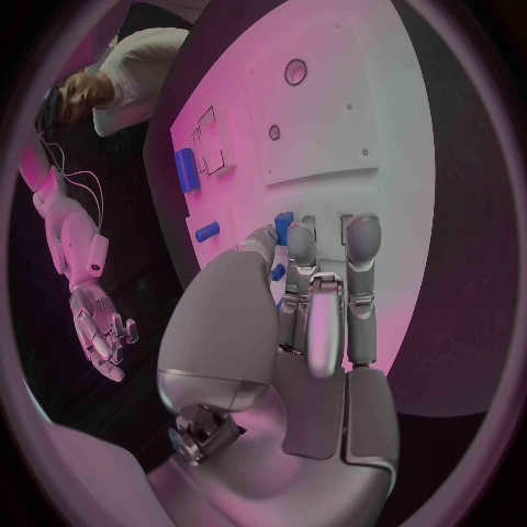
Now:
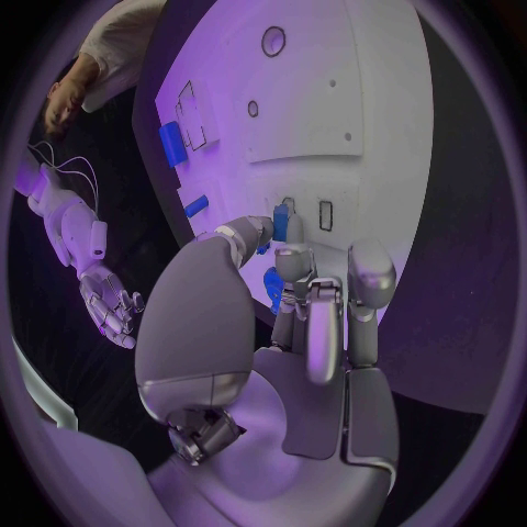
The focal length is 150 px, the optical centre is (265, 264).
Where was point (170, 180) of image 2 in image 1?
[179, 210]
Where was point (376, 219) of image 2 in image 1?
[393, 227]
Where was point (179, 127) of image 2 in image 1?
[194, 155]
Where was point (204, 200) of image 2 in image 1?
[216, 226]
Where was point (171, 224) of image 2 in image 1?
[174, 259]
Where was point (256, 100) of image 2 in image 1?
[278, 124]
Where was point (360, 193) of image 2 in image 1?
[378, 205]
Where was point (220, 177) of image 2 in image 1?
[233, 204]
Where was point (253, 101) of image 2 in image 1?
[274, 125]
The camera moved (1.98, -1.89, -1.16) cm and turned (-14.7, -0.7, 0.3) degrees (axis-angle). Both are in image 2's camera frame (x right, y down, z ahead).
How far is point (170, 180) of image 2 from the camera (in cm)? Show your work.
Match in image 1: (179, 210)
Lens distortion: too large to triangulate
Depth by eye ≈ 30.1 cm
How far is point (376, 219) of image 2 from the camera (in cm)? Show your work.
Match in image 1: (393, 227)
Lens distortion: too large to triangulate
Depth by eye ≈ 9.3 cm
